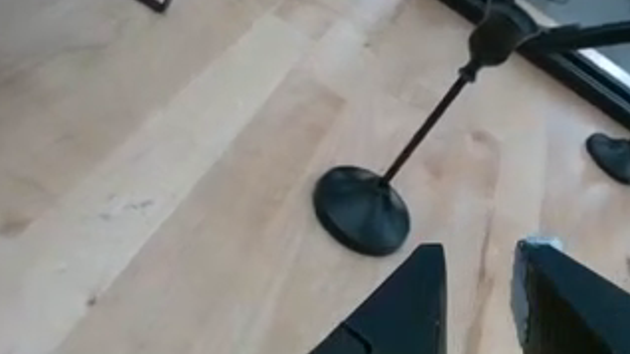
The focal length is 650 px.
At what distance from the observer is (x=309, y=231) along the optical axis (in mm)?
396

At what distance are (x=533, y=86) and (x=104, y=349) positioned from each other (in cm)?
54.2

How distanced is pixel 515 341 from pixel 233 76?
10.39 inches

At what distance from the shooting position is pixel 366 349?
0.07 meters

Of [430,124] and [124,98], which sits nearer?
[430,124]

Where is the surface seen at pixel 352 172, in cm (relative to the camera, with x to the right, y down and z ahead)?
(2.7, -0.3, 43.5)

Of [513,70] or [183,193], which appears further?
[513,70]

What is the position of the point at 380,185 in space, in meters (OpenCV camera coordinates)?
(0.044, 0.006, 0.422)

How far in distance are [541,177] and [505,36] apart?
11.03 inches

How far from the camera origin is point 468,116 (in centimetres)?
57.9

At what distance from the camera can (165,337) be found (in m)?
0.31

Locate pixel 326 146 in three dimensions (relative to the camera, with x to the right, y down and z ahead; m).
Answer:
(0.010, -0.022, 0.459)

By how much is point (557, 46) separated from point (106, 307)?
23.14 inches

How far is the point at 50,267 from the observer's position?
12.33 inches

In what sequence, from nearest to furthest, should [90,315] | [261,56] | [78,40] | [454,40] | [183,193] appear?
[90,315] < [183,193] < [78,40] < [261,56] < [454,40]

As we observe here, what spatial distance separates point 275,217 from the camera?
391 millimetres

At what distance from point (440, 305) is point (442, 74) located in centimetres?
55.0

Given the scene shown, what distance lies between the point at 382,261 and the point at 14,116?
22.0 cm

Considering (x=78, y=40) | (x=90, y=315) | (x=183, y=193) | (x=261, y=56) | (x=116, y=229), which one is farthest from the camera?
(x=261, y=56)

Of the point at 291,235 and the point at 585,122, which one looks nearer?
the point at 291,235

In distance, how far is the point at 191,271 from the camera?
343 mm

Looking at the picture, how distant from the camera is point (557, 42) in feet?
2.34

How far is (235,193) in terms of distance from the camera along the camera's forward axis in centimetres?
39.1
